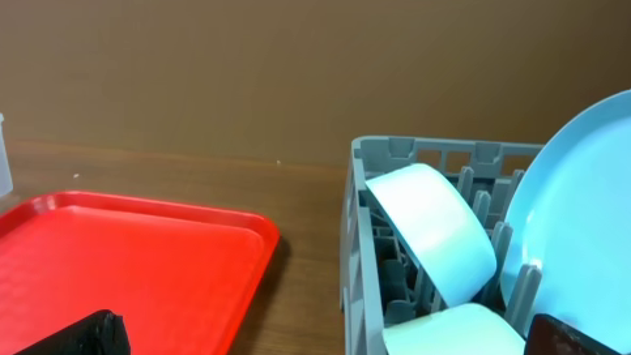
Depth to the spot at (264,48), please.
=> 58.8 centimetres
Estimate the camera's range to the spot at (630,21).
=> 51.9 centimetres
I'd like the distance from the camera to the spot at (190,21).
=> 58.5 centimetres
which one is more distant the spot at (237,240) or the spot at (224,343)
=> the spot at (237,240)
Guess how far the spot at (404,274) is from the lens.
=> 37.7 centimetres
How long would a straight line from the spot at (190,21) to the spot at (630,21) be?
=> 57.1 centimetres
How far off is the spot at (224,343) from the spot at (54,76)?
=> 54.2 centimetres
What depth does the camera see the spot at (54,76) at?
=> 64.3 centimetres
